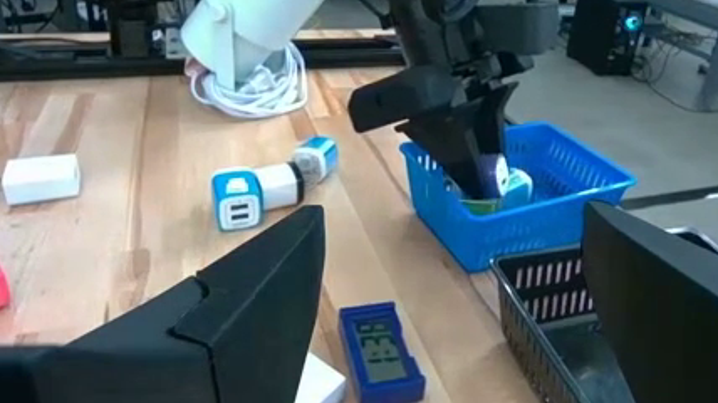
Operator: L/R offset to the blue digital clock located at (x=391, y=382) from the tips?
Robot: 2.3 centimeters left
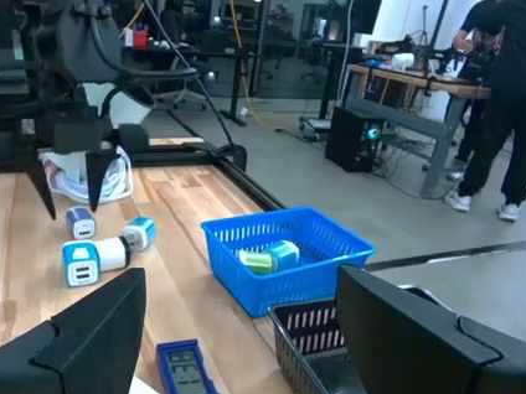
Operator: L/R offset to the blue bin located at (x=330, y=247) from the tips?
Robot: 12.5 centimeters right
